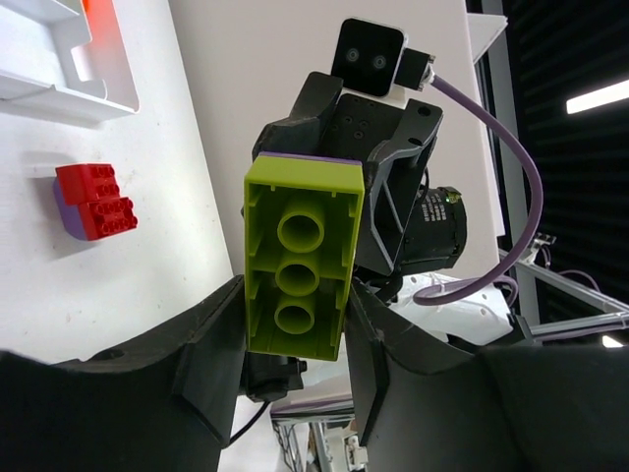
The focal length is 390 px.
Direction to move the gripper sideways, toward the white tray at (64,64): left.
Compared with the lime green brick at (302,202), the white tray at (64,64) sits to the left in the photo.
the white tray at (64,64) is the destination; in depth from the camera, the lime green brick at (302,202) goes farther
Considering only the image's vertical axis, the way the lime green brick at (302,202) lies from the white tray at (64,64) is down.
